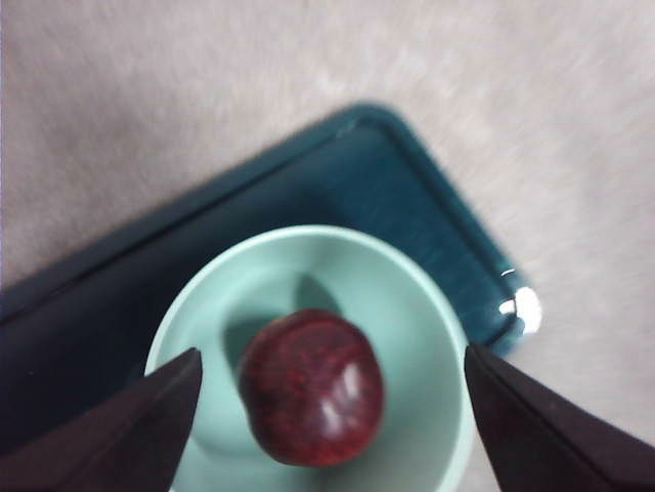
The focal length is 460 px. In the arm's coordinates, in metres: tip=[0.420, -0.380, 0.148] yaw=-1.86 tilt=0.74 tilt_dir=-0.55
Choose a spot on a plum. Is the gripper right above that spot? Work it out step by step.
Plum: at (334, 411)
Going straight down, the gripper lands at: (306, 375)
Gap right in the picture ≈ 0.010 m
Gap up in the picture ≈ -0.013 m
Picture right, in the arm's axes = (cos(yaw), sin(yaw)) = (cos(-1.86), sin(-1.86)) = (-0.285, -0.958)
Picture up, in the arm's axes = (-sin(yaw), cos(yaw)) = (0.958, -0.285)
Move = gap right × picture right + gap up × picture up = 0.010 × (-0.285, -0.958) + (-0.013) × (0.958, -0.285) = (-0.015, -0.006) m
Goal = tip + move = (0.420, -0.380) + (-0.015, -0.006) = (0.405, -0.386) m
Length of the move = √((-0.015)² + (-0.006)²) = 0.016 m
Lined up (within 0.02 m)? 0.016 < 0.02, so yes
